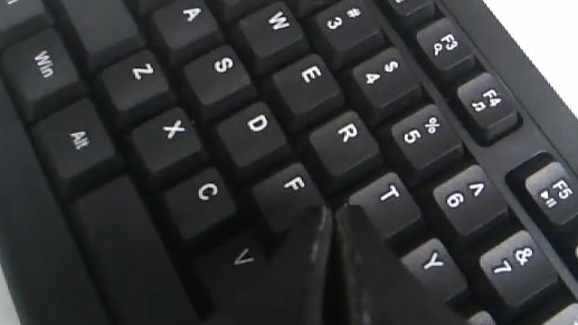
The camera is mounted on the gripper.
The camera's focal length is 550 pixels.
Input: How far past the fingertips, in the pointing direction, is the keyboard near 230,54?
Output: Only counting the approach direction, the keyboard near 230,54 is forward of the fingertip plane by 43 mm.
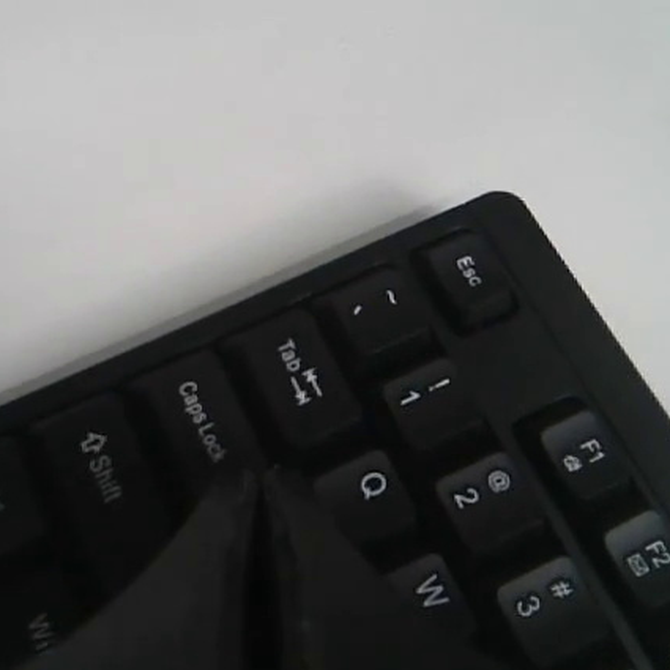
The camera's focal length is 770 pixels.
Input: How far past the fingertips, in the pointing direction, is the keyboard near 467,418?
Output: Only counting the approach direction, the keyboard near 467,418 is forward of the fingertip plane by 22 mm.
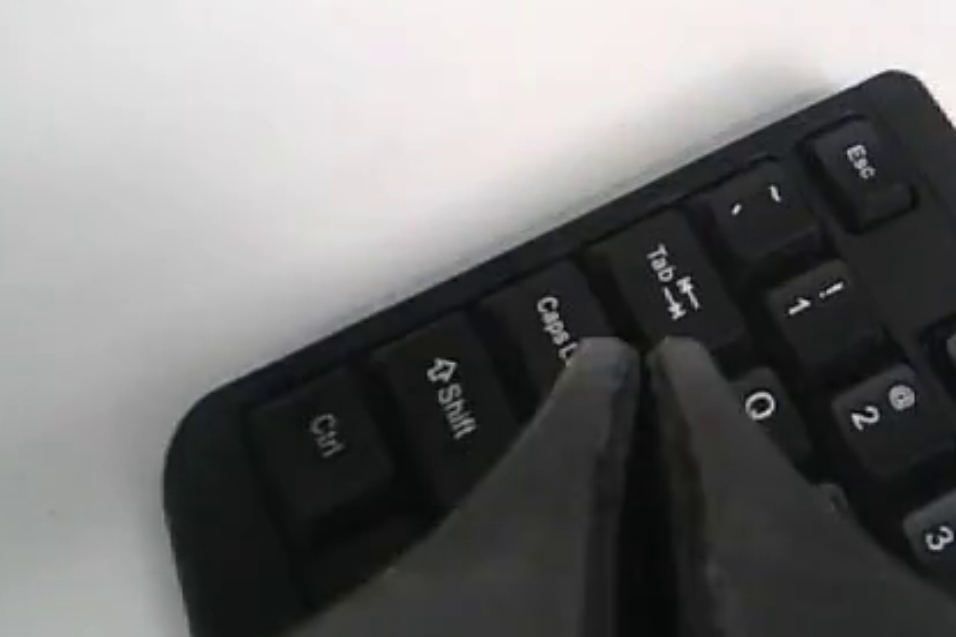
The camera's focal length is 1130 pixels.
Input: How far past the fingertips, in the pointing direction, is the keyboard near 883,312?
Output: Only counting the approach direction, the keyboard near 883,312 is forward of the fingertip plane by 59 mm.
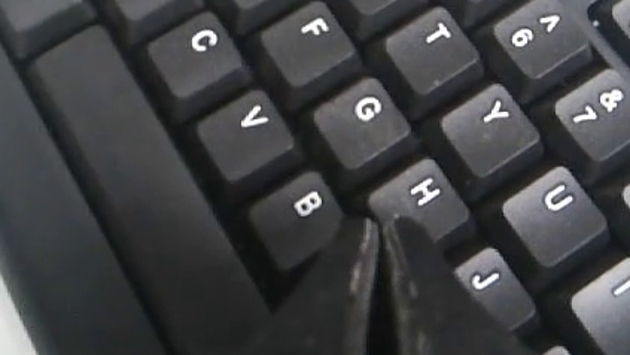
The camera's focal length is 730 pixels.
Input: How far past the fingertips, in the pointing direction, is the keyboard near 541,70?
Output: Only counting the approach direction, the keyboard near 541,70 is forward of the fingertip plane by 29 mm.
